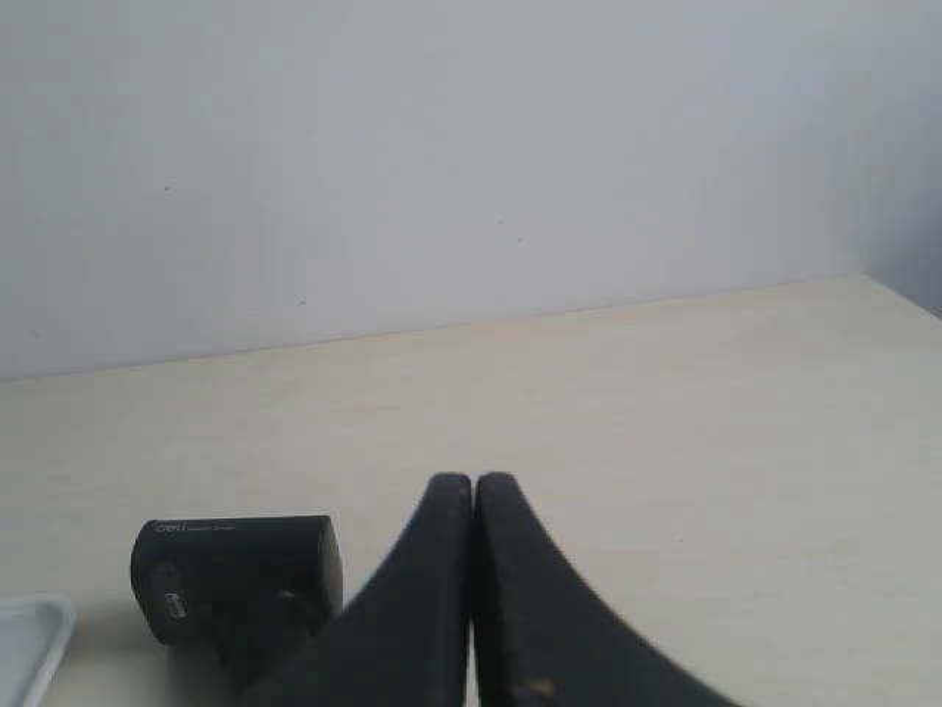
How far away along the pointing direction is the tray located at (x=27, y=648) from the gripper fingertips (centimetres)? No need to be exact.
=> Roughly 21 centimetres.
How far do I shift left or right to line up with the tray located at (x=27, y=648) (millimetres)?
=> That's 234 millimetres to the left.
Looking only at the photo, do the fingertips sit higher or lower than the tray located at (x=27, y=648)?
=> The fingertips are higher in the photo.
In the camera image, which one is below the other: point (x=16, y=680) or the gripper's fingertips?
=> In the camera image, point (x=16, y=680) is below the gripper's fingertips.
